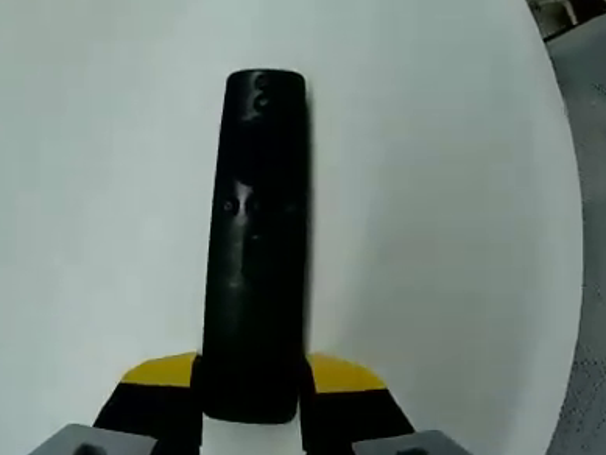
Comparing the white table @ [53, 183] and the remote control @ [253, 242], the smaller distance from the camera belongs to the remote control.
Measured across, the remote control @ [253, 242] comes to 37 millimeters.
